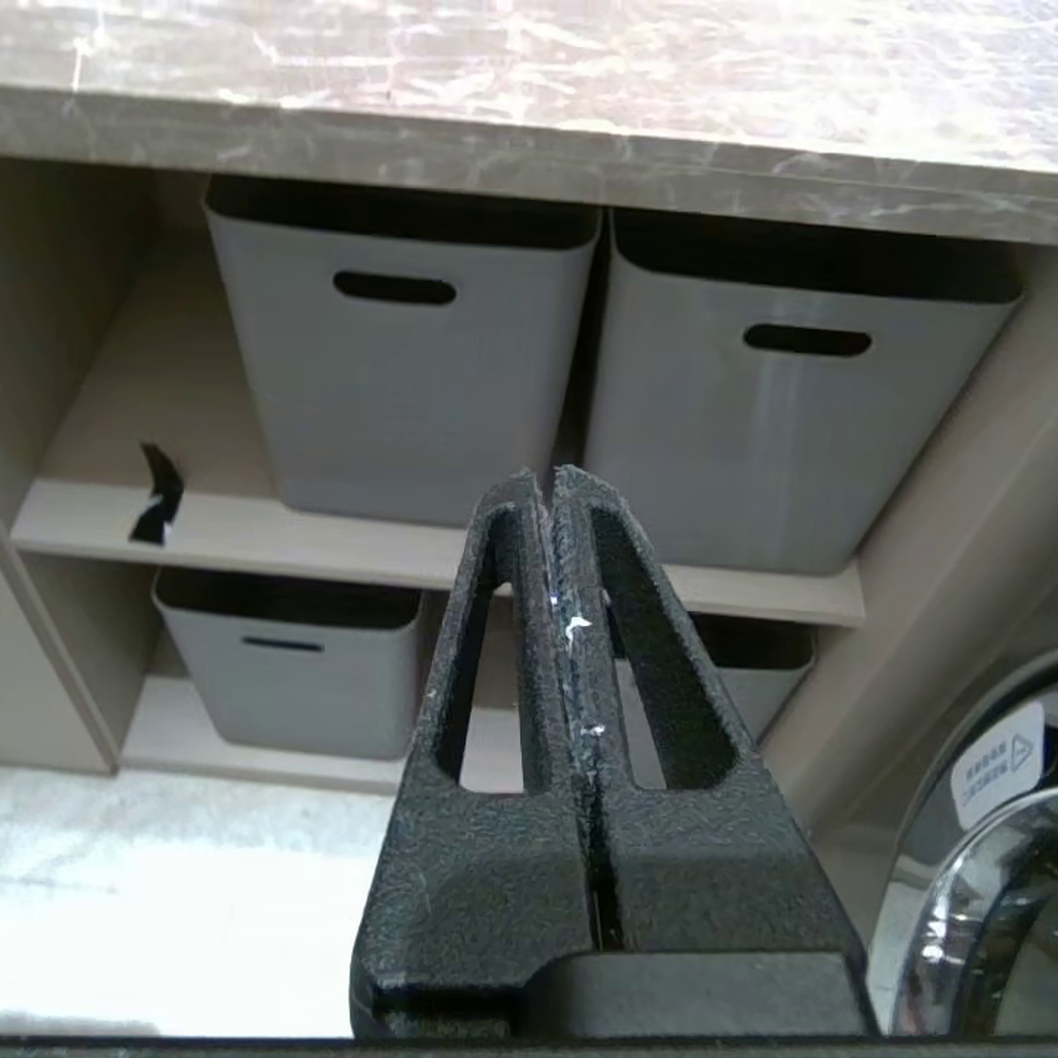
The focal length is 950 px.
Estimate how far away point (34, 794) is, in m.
1.151
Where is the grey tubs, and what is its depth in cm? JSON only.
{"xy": [407, 353], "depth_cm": 69.0}
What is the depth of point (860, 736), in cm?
90.1
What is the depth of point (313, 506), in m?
0.852
